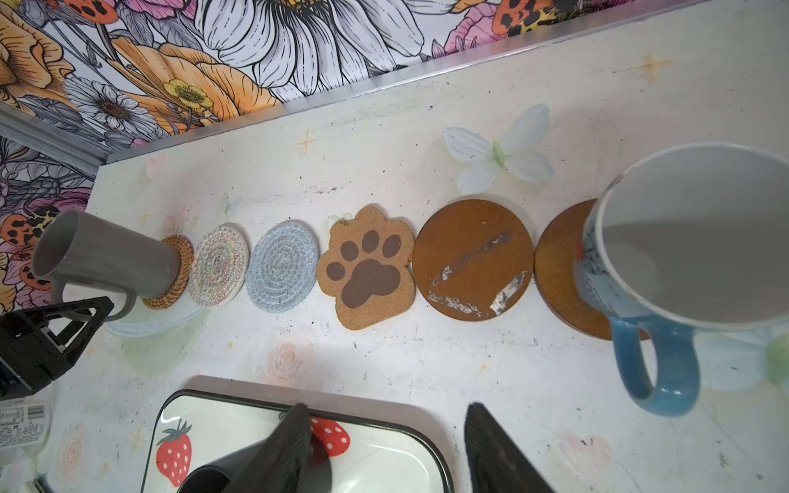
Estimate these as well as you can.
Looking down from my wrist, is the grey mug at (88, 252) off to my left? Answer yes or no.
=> yes
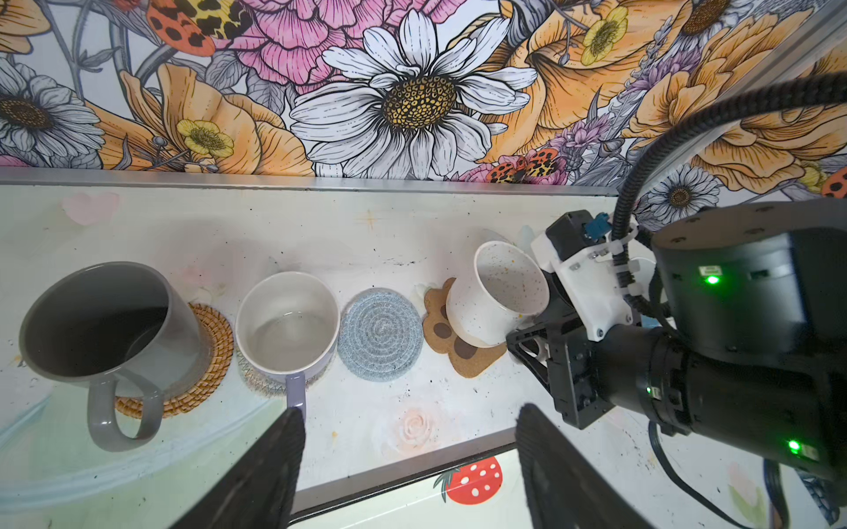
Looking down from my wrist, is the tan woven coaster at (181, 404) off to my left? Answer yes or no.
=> yes
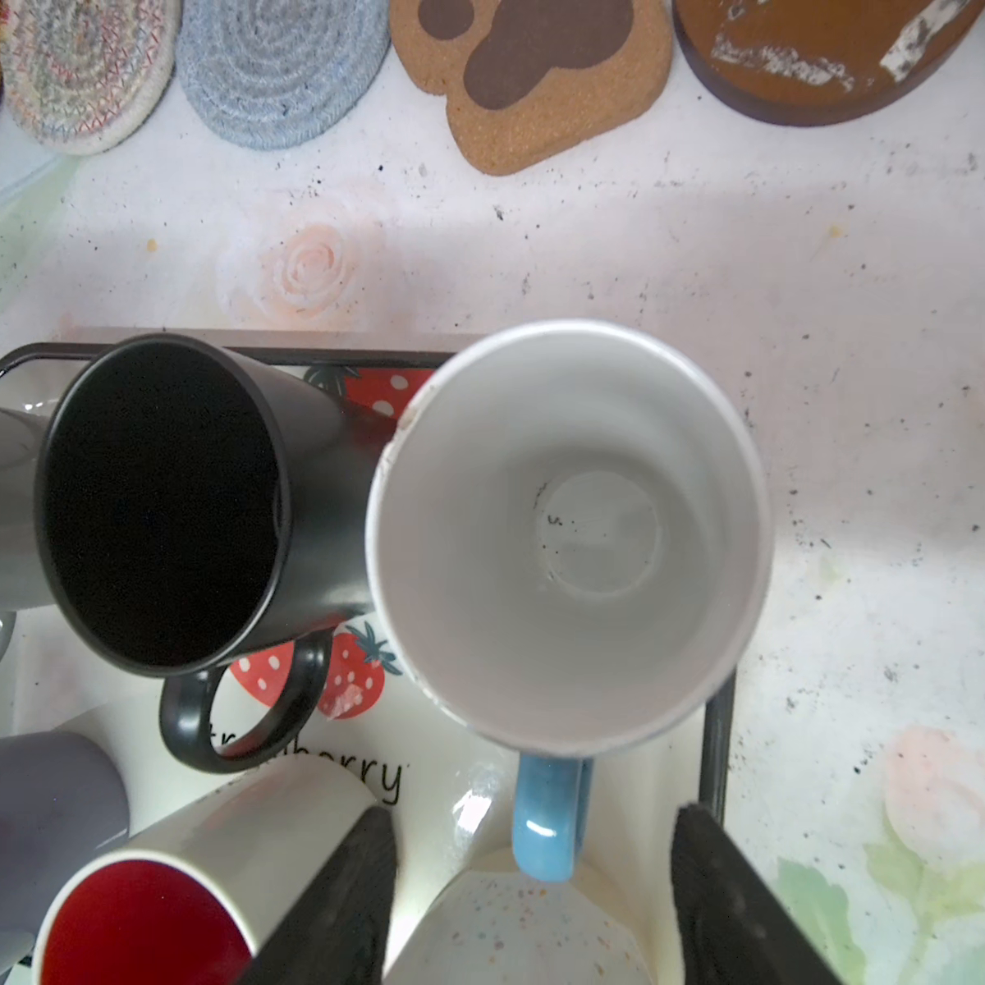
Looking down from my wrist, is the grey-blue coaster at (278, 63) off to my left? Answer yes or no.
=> yes
